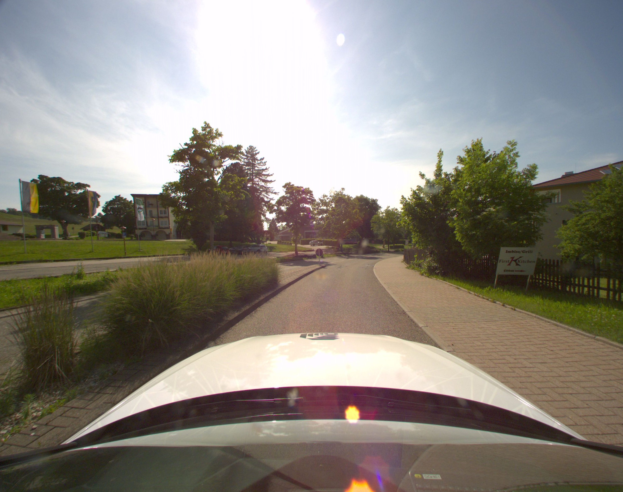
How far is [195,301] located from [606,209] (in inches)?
949

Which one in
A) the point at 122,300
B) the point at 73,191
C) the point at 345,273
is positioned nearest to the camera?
the point at 122,300

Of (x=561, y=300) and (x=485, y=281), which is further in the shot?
(x=485, y=281)

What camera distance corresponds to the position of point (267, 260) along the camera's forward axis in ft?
28.3

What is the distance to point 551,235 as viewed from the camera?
23717 mm

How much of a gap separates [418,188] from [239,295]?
30.8ft

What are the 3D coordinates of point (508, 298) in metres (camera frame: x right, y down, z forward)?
(4.56, 1.26, 5.51)

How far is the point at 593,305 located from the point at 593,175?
28490 millimetres

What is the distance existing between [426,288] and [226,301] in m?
6.39

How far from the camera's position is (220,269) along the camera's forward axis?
15.7 feet

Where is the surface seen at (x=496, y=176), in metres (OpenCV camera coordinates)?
(6.29, -2.35, 8.11)

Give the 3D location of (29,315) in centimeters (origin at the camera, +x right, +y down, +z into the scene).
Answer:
(-313, 76, 255)

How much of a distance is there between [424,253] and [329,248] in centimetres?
4974

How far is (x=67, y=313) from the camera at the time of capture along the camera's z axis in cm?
267

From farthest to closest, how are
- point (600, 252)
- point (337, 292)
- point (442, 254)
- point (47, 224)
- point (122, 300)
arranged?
point (47, 224) > point (600, 252) > point (442, 254) > point (337, 292) > point (122, 300)

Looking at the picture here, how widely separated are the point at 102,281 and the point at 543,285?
15.2 meters

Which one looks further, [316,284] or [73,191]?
[73,191]

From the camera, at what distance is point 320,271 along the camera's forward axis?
14.3 m

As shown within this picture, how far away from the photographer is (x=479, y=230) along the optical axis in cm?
773

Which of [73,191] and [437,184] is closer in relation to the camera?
[437,184]

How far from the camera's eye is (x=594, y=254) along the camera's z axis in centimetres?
1554

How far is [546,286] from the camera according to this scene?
767 centimetres

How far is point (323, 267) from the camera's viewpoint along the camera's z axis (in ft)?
55.5
